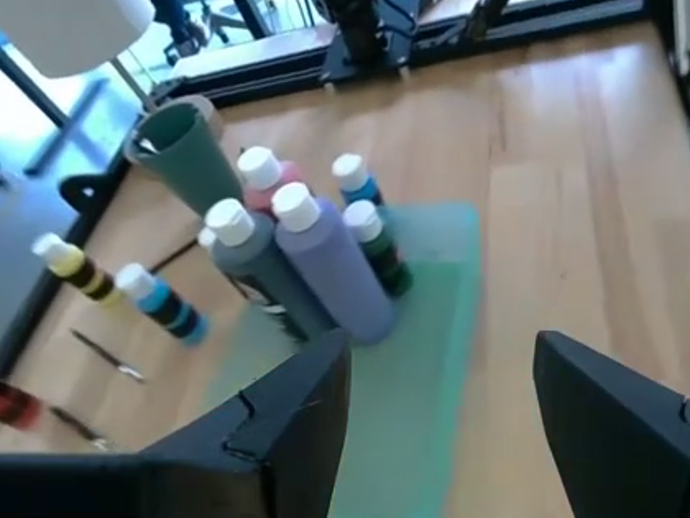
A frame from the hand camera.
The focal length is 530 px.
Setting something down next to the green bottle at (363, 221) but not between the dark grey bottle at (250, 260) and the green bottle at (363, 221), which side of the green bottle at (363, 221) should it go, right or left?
right
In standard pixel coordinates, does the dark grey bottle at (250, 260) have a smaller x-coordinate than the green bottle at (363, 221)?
yes
